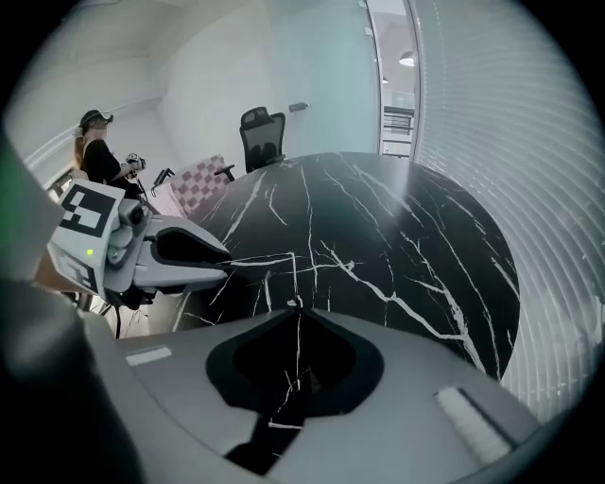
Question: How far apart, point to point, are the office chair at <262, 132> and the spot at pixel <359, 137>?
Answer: 105.7cm

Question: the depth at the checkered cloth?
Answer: 110.9cm

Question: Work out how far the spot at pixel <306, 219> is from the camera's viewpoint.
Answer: 25.6cm

